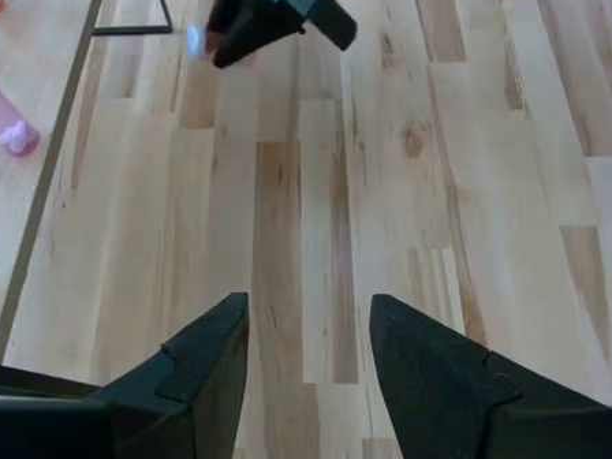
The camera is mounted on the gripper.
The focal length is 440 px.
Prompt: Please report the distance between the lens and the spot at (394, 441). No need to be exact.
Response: Roughly 33 centimeters.

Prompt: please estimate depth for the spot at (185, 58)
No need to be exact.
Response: Roughly 48 centimeters.

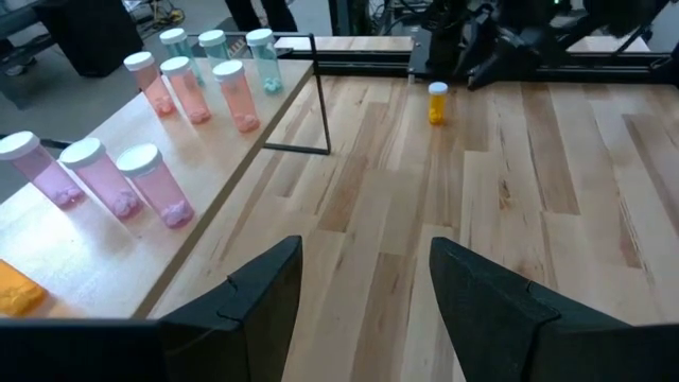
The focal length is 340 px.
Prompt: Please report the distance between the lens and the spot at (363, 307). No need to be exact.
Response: Roughly 35 centimeters.

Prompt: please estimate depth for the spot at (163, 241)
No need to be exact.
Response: Roughly 24 centimeters.

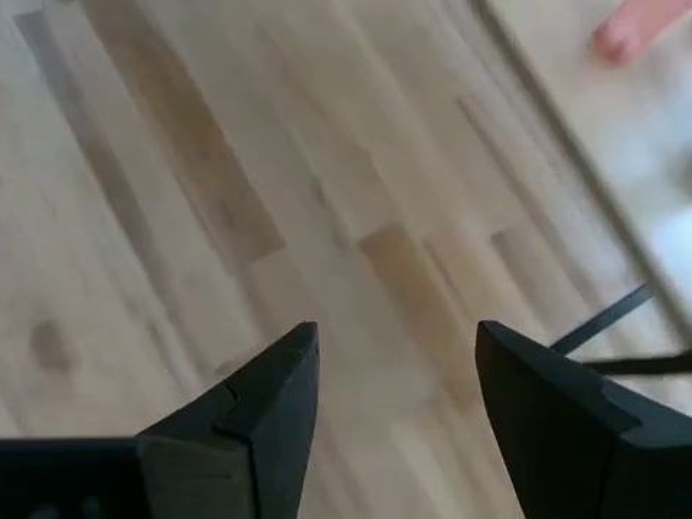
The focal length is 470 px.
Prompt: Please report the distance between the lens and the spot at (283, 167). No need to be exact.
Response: Roughly 33 centimeters.

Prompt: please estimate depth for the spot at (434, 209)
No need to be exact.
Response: Roughly 35 centimeters.

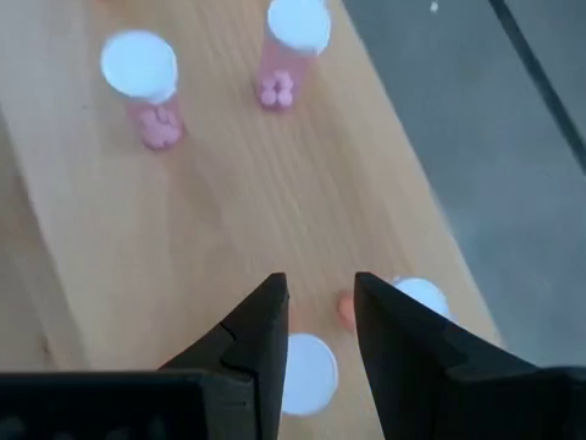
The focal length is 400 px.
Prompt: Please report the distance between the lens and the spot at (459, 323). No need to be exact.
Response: Roughly 21 centimeters.

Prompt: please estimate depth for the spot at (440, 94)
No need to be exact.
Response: Roughly 143 centimeters.

